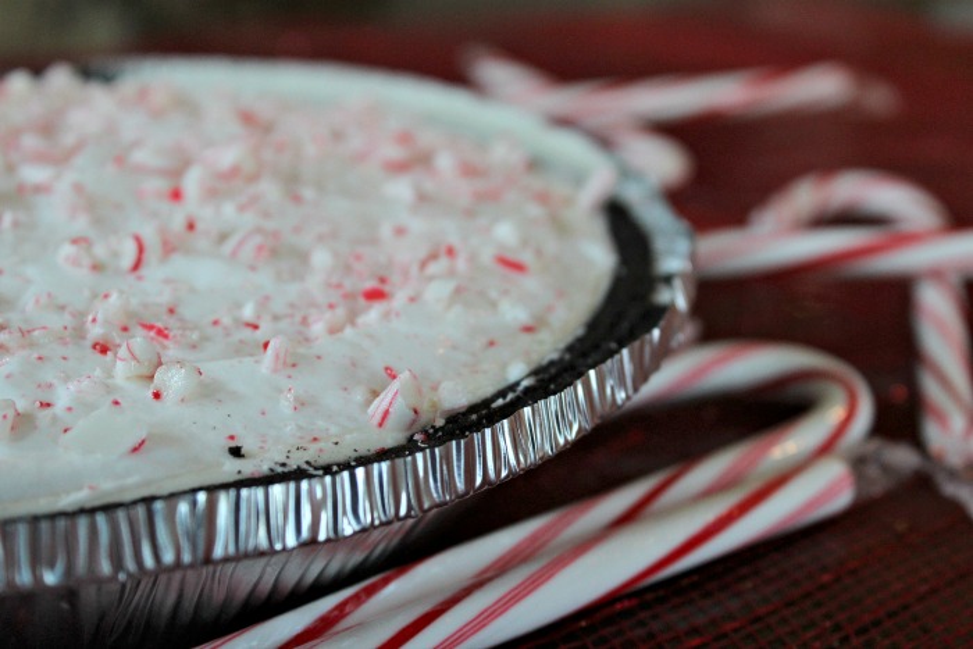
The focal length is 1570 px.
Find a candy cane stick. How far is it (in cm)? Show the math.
Position in the image: (674, 93)
Edges: (470, 77), (891, 93)
Apparent size = √((891 − 470)² + (93 − 77)²) = 421 px
Actual size ≈ 10.0 cm
Distance from the camera = focal length × actual size ÷ apparent size = 1570 × 10.0 ÷ 421 = 37.3 cm
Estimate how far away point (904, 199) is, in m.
0.321
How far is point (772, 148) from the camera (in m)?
0.368
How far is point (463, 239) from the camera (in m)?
0.254
